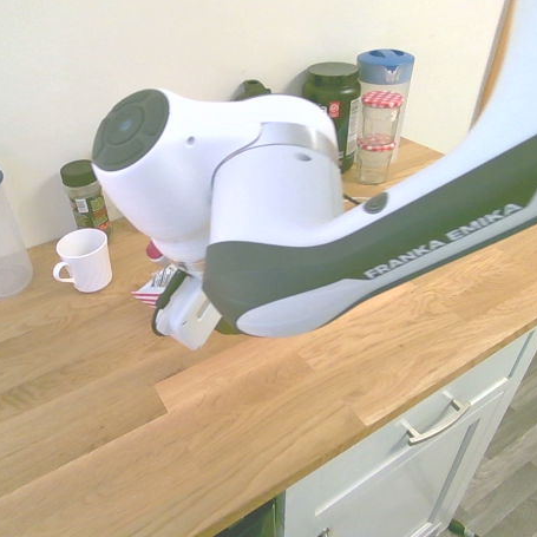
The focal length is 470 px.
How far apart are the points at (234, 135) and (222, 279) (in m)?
0.101
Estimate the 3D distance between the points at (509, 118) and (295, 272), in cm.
12.6
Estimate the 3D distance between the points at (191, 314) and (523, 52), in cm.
33.7
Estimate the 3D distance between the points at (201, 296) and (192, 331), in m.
0.040
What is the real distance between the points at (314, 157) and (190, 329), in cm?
23.2
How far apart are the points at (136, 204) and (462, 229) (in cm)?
20.9
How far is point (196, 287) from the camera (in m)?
0.455
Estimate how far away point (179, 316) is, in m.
0.449
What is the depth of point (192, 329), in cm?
47.8
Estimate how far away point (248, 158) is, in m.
0.316
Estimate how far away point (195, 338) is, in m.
0.489
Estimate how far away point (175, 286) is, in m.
0.444
